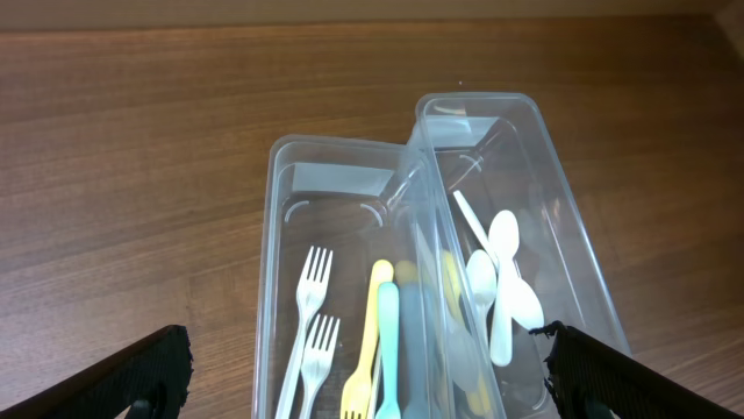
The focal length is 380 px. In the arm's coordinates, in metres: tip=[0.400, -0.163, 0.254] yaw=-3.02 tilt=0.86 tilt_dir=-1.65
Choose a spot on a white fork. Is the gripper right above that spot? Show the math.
White fork: at (319, 349)
Where the gripper would land: (302, 355)
Gap right in the picture ≈ 0.015 m
Gap up in the picture ≈ 0.005 m
Picture right, in the arm's axes = (cos(yaw), sin(yaw)) = (cos(-3.02), sin(-3.02)) = (-0.993, -0.121)
Picture up, in the arm's axes = (-sin(yaw), cos(yaw)) = (0.121, -0.993)
Move = gap right · picture right + gap up · picture up = 0.015 · (-0.993, -0.121) + 0.005 · (0.121, -0.993) = (-0.014, -0.007) m
New position = tip + move = (0.400, -0.163) + (-0.014, -0.007) = (0.386, -0.170) m
Length of the move = √((-0.014)² + (-0.007)²) = 0.016 m
Lined up (within 0.02 m)? 0.016 < 0.02, so yes
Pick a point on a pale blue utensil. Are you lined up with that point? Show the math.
Pale blue utensil: at (388, 298)
Where the gripper would land: (302, 355)
Gap right in the picture ≈ 0.076 m
Gap up in the picture ≈ 0.051 m
Picture right, in the arm's axes = (cos(yaw), sin(yaw)) = (cos(-3.02), sin(-3.02)) = (-0.993, -0.121)
Picture up, in the arm's axes = (-sin(yaw), cos(yaw)) = (0.121, -0.993)
Move = gap right · picture right + gap up · picture up = 0.076 · (-0.993, -0.121) + 0.051 · (0.121, -0.993) = (-0.069, -0.060) m
New position = tip + move = (0.400, -0.163) + (-0.069, -0.060) = (0.331, -0.223) m
Length of the move = √((-0.069)² + (-0.060)²) = 0.091 m
Lined up (within 0.02 m)? 0.091 ≥ 0.02, so no
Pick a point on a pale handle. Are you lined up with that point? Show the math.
Pale handle: at (380, 277)
Where the gripper would land: (302, 355)
Gap right in the picture ≈ 0.070 m
Gap up in the picture ≈ 0.072 m
Picture right, in the arm's axes = (cos(yaw), sin(yaw)) = (cos(-3.02), sin(-3.02)) = (-0.993, -0.121)
Picture up, in the arm's axes = (-sin(yaw), cos(yaw)) = (0.121, -0.993)
Move = gap right · picture right + gap up · picture up = 0.070 · (-0.993, -0.121) + 0.072 · (0.121, -0.993) = (-0.061, -0.080) m
New position = tip + move = (0.400, -0.163) + (-0.061, -0.080) = (0.339, -0.243) m
Length of the move = √((-0.061)² + (-0.080)²) = 0.101 m
Lined up (within 0.02 m)? 0.101 ≥ 0.02, so no
